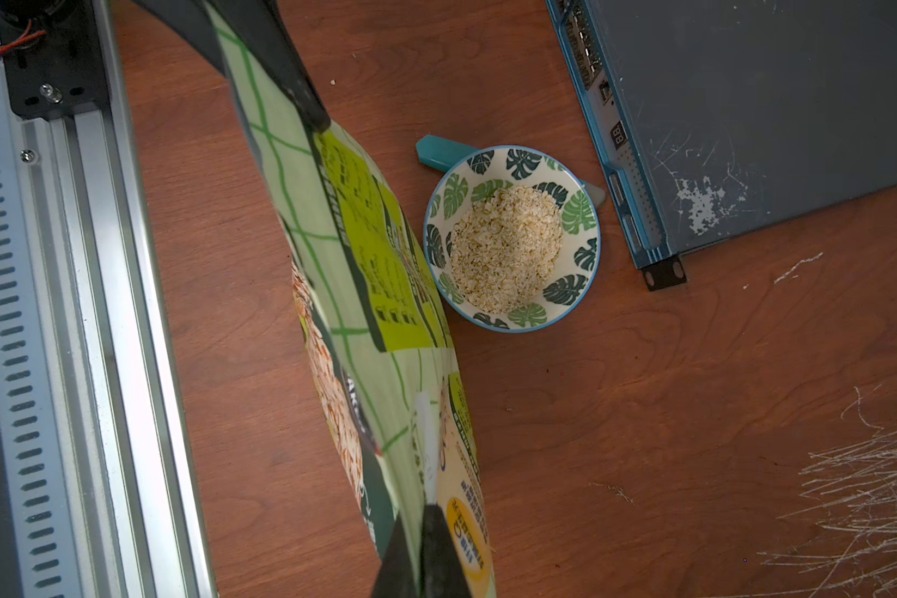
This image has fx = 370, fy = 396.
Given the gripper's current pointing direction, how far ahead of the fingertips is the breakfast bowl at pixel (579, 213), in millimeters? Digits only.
212
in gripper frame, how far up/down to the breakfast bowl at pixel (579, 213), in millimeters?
up by 34
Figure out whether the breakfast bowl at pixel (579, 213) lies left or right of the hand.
right
